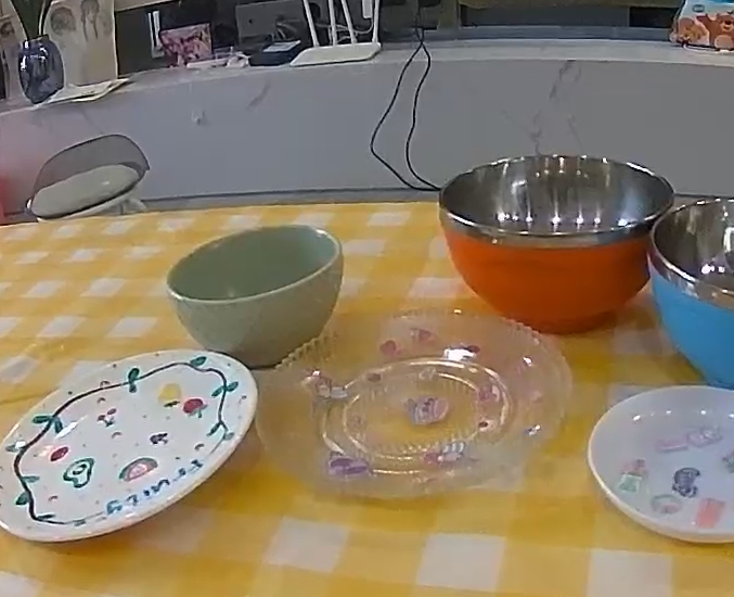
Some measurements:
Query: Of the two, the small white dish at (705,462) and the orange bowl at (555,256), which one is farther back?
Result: orange bowl
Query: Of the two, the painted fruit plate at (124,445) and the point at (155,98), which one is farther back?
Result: point at (155,98)
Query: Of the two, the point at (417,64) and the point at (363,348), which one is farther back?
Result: point at (417,64)
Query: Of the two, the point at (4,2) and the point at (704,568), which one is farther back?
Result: point at (4,2)
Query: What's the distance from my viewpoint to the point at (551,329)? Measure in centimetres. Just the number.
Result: 43.0
